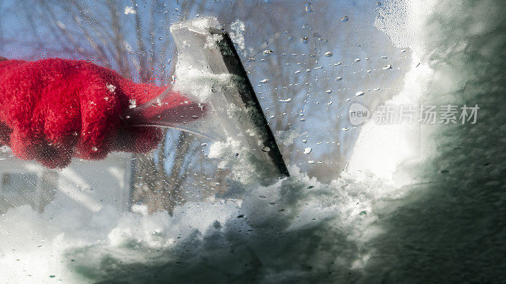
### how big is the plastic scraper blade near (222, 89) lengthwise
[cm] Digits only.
11.9

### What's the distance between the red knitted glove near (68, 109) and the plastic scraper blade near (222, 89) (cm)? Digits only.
9.9

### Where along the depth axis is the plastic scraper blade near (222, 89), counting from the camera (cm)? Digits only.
33.9

